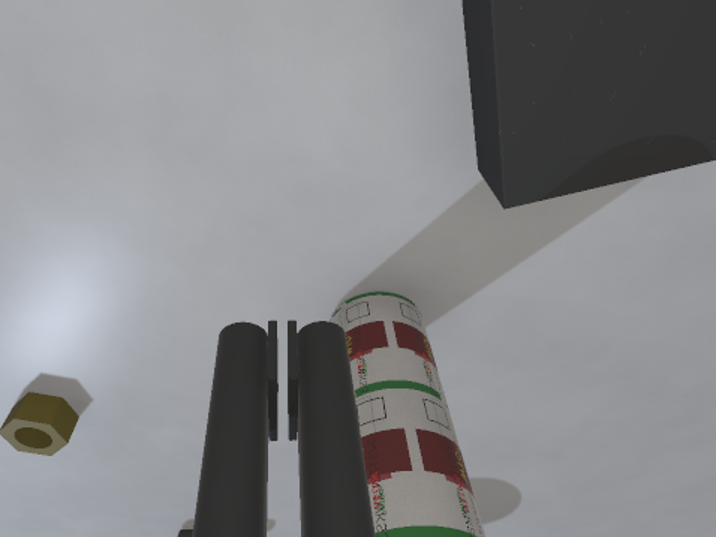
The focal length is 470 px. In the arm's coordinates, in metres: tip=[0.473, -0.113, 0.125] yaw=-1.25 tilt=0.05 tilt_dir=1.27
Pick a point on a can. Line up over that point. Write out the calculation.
Can: at (411, 452)
Spot straight below the gripper: (292, 141)
Offset right in the image ≈ 0.048 m
Offset up in the image ≈ -0.083 m
Image right, in the arm's axes = (cos(yaw), sin(yaw)) = (cos(-1.25), sin(-1.25)) = (0.315, -0.949)
Image up, in the arm's axes = (-sin(yaw), cos(yaw)) = (0.949, 0.315)
Move = offset right × image right + offset up × image up = 0.048 × (0.315, -0.949) + (-0.083) × (0.949, 0.315) = (-0.064, -0.072) m
Target = tip + move = (0.473, -0.113) + (-0.064, -0.072) = (0.409, -0.185) m
Length of the move = √((-0.064)² + (-0.072)²) = 0.096 m
Already lined up (within 0.02 m)? 0.096 ≥ 0.02, so no
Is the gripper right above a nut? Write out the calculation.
Nut: at (44, 417)
Spot straight below the gripper: (292, 141)
Offset right in the image ≈ -0.158 m
Offset up in the image ≈ -0.187 m
Image right, in the arm's axes = (cos(yaw), sin(yaw)) = (cos(-1.25), sin(-1.25)) = (0.315, -0.949)
Image up, in the arm's axes = (-sin(yaw), cos(yaw)) = (0.949, 0.315)
Move = offset right × image right + offset up × image up = -0.158 × (0.315, -0.949) + (-0.187) × (0.949, 0.315) = (-0.227, 0.091) m
Target = tip + move = (0.473, -0.113) + (-0.227, 0.091) = (0.246, -0.022) m
Length of the move = √((-0.227)² + 0.091²) = 0.245 m
Lined up (within 0.02 m)? 0.245 ≥ 0.02, so no
